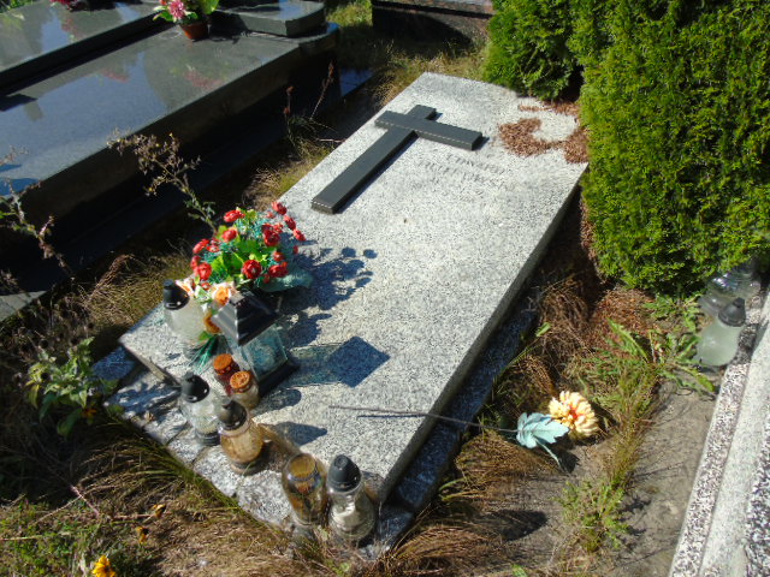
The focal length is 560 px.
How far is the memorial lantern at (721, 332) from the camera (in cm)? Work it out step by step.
Endpoints: (734, 298), (714, 368)
Actual span: about 21.1 cm
Span in the image = sqrt((734 - 714)^2 + (368 - 298)^2) = 73 px
Distance from the camera = focal length * actual span / span in the image = 560 * 21.1 / 73 = 161.9 cm
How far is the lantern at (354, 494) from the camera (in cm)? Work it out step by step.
Endpoints: (347, 456), (352, 544)
Actual span: about 18.9 cm
Span in the image = sqrt((352 - 347)^2 + (544 - 456)^2) = 88 px
Distance from the camera = focal length * actual span / span in the image = 560 * 18.9 / 88 = 120.3 cm
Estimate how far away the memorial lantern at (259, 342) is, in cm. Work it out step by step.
Endpoints: (233, 295), (281, 382)
Actual span: about 25.4 cm
Span in the image = sqrt((281 - 233)^2 + (382 - 295)^2) = 99 px
Distance from the camera = focal length * actual span / span in the image = 560 * 25.4 / 99 = 143.7 cm
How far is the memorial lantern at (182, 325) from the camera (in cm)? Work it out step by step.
Endpoints: (165, 282), (202, 347)
Actual span: about 20.3 cm
Span in the image = sqrt((202 - 165)^2 + (347 - 282)^2) = 75 px
Distance from the camera = focal length * actual span / span in the image = 560 * 20.3 / 75 = 151.6 cm
